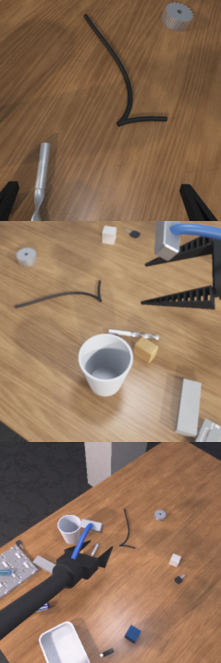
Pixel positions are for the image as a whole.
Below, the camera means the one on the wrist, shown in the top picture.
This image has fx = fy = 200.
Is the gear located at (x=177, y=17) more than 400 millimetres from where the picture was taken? no
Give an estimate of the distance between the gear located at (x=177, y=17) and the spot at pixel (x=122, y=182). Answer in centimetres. approximately 25.7 centimetres
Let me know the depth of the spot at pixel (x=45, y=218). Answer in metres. approximately 0.177 metres
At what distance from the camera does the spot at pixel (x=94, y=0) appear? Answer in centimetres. approximately 32.9 centimetres
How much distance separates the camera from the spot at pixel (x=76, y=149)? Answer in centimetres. approximately 21.1 centimetres
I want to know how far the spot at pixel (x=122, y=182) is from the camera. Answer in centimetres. approximately 20.6 centimetres
